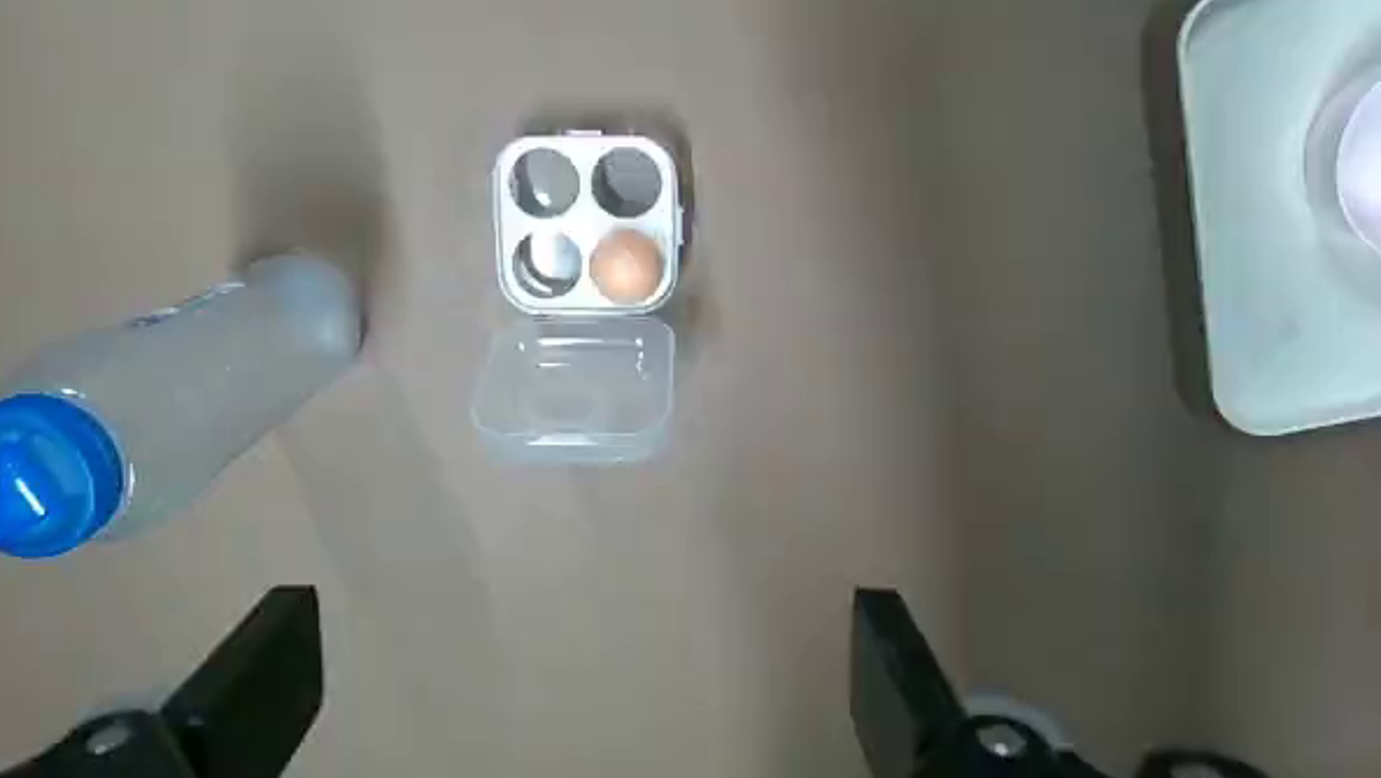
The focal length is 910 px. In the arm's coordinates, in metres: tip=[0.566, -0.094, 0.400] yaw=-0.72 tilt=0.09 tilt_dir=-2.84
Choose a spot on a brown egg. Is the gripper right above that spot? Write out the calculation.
Brown egg: at (627, 259)
Spot straight below the gripper: (667, 265)
Gap right in the image ≈ -0.022 m
Gap up in the image ≈ 0.005 m
Image right, in the arm's axes = (cos(yaw), sin(yaw)) = (cos(-0.72), sin(-0.72)) = (0.752, -0.659)
Image up, in the arm's axes = (-sin(yaw), cos(yaw)) = (0.659, 0.752)
Move = gap right × image right + gap up × image up = -0.022 × (0.752, -0.659) + 0.005 × (0.659, 0.752) = (-0.013, 0.018) m
New position = tip + move = (0.566, -0.094) + (-0.013, 0.018) = (0.553, -0.076) m
Length of the move = √((-0.013)² + 0.018²) = 0.022 m
Lined up (within 0.02 m)? 0.022 ≥ 0.02, so no
